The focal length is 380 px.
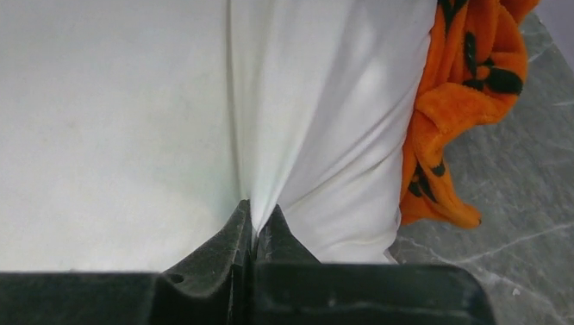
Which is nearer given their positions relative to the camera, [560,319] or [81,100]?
[81,100]

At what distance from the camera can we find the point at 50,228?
178mm

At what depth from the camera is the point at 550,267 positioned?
44.0 centimetres

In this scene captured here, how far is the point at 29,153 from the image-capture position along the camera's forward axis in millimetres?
182

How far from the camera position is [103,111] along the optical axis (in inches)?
7.32

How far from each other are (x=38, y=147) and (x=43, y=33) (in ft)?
0.201

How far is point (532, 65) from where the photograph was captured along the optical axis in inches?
19.62

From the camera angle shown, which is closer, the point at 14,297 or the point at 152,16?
the point at 14,297

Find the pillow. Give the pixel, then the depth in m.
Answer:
[76,115], 0.186 m

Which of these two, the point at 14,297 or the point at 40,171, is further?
the point at 40,171

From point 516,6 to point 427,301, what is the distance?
0.270m

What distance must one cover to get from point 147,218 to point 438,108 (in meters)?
0.160

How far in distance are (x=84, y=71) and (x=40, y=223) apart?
0.259 ft

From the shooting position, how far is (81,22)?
193mm

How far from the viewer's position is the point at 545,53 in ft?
1.668

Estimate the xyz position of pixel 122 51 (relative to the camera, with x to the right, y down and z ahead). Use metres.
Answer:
(-0.085, -0.058, 0.191)

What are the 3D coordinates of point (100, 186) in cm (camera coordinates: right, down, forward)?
(-9.2, 1.2, 18.0)

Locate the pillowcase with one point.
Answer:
[352,115]

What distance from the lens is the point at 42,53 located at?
19.0 centimetres
